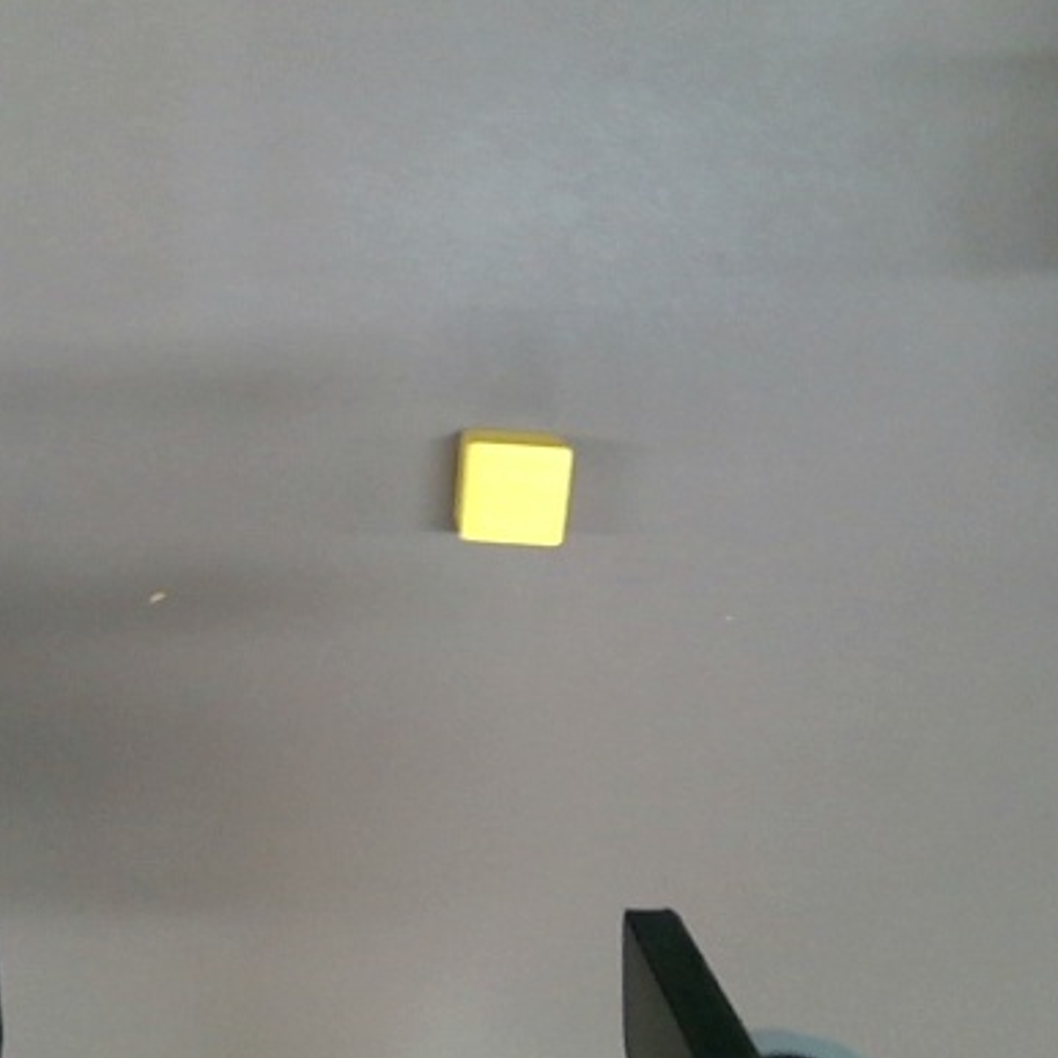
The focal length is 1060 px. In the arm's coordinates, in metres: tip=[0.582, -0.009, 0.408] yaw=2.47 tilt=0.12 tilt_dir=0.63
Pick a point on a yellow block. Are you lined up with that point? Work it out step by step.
Yellow block: at (513, 489)
Where the gripper would land: (379, 481)
Error right in the image ~ 0.067 m
Error up in the image ~ 0.004 m
Image right, in the arm's axes = (cos(yaw), sin(yaw)) = (cos(2.47), sin(2.47)) = (-0.783, 0.622)
Image up, in the arm's axes = (-sin(yaw), cos(yaw)) = (-0.622, -0.783)
Move = error right * image right + error up * image up = 0.067 * (-0.783, 0.622) + 0.004 * (-0.622, -0.783) = (-0.055, 0.039) m
Target = tip + move = (0.582, -0.009) + (-0.055, 0.039) = (0.527, 0.030) m
Distance to move = sqrt((-0.055)**2 + 0.039**2) = 0.067 m
Lined up (within 0.02 m)? 0.067 >= 0.02, so no
